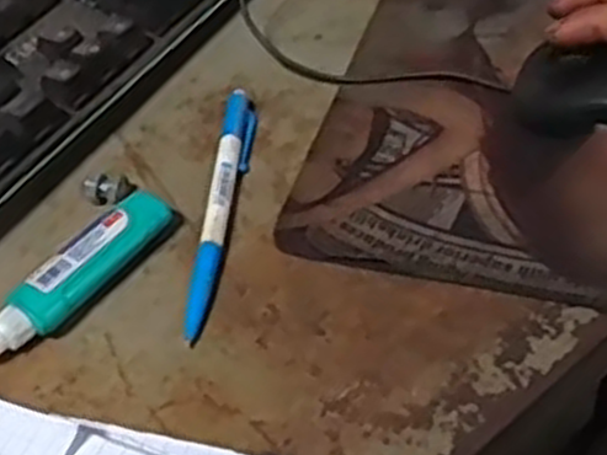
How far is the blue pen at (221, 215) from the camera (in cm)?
41.4
